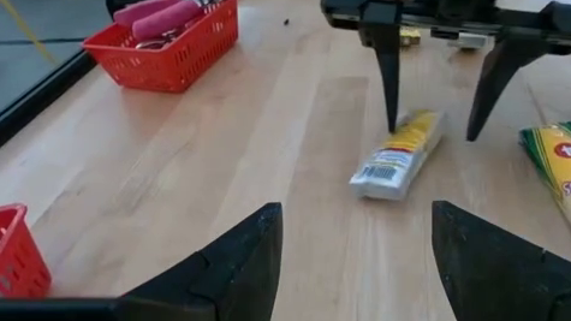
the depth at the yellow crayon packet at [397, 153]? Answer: 26 cm
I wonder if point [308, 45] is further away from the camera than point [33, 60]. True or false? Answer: false
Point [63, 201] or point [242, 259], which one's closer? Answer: point [242, 259]
